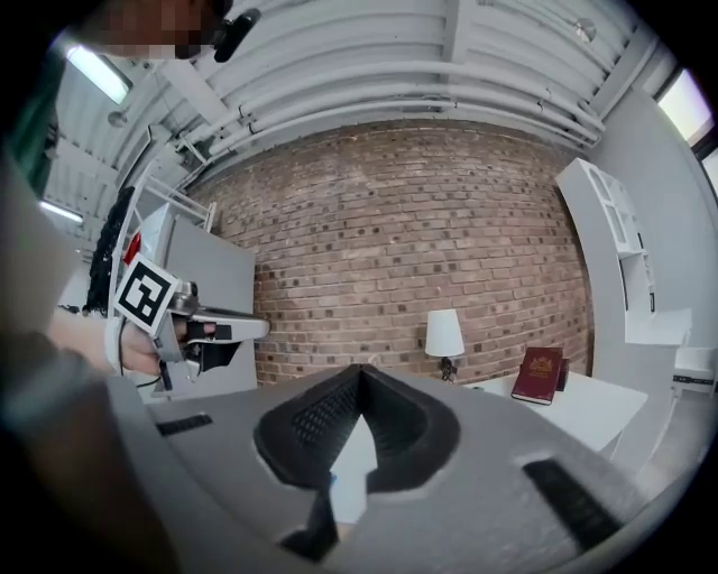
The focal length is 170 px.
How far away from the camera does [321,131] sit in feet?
3.623

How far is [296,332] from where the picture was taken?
856mm

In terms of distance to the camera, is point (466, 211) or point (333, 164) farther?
point (333, 164)

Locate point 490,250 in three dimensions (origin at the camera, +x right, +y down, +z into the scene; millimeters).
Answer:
(691, -166, 779)

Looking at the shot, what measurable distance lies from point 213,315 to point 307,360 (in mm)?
768

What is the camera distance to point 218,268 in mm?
621

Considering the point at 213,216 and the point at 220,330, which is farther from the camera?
the point at 213,216

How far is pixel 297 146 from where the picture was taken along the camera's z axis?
110.6 cm

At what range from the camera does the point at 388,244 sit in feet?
2.826

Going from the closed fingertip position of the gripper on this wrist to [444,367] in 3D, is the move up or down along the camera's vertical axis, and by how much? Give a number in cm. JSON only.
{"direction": "down", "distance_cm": 30.7}

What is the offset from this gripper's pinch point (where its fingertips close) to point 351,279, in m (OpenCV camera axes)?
(-0.048, -0.062, 0.753)

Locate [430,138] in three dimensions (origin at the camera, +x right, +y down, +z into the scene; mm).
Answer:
(484, -1024, 951)

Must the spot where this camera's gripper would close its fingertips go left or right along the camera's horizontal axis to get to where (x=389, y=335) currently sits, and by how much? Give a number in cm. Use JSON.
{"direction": "right", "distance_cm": 13.9}

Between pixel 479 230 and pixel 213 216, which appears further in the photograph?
pixel 213 216

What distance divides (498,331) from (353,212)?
1007 millimetres

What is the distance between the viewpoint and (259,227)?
1.010 metres

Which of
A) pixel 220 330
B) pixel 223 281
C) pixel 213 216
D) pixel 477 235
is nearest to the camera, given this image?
pixel 220 330

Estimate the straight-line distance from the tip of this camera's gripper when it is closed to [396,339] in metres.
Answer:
0.731

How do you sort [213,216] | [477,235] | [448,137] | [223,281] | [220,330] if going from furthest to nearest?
[213,216]
[448,137]
[477,235]
[223,281]
[220,330]

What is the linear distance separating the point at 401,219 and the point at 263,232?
0.869m

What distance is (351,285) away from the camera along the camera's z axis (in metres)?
0.855

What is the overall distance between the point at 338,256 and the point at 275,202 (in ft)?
2.078

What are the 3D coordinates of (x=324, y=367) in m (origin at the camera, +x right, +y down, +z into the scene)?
(-0.193, 0.441, 0.805)

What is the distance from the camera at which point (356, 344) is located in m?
0.803

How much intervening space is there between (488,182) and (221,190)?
2.126 meters

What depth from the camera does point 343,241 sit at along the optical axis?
2.954 ft

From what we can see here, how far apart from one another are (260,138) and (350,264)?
1.466 metres
